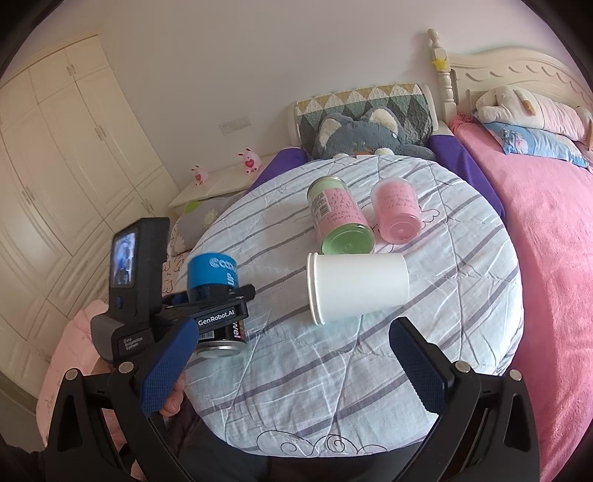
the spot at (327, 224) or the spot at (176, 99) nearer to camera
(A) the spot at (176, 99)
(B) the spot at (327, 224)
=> (B)
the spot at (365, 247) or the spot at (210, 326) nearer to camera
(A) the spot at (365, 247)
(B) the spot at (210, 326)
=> (B)
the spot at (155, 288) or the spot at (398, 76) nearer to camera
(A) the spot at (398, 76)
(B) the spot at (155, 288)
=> (B)
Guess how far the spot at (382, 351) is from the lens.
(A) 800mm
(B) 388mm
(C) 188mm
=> (C)
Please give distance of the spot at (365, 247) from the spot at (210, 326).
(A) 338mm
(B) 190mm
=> (B)
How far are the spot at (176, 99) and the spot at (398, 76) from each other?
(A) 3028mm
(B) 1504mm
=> (B)
